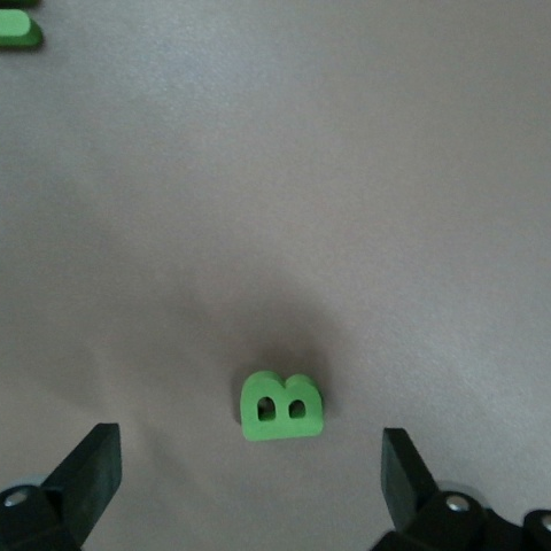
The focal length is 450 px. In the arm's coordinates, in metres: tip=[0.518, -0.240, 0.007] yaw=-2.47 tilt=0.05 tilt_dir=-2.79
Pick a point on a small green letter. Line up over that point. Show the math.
Small green letter: at (278, 408)
Where the gripper would land: (252, 440)
Gap right in the picture: about 0.011 m
Gap up in the picture: about 0.012 m
Picture right, in the arm's axes = (cos(yaw), sin(yaw)) = (cos(-2.47), sin(-2.47)) = (-0.783, -0.622)
Picture up, in the arm's axes = (-sin(yaw), cos(yaw)) = (0.622, -0.783)
Move = gap right * picture right + gap up * picture up = 0.011 * (-0.783, -0.622) + 0.012 * (0.622, -0.783) = (-0.001, -0.016) m
New position = tip + move = (0.518, -0.240) + (-0.001, -0.016) = (0.517, -0.256) m
Distance to move = sqrt((-0.001)^2 + (-0.016)^2) = 0.016 m
Lined up already (within 0.02 m)? 0.016 < 0.02, so yes
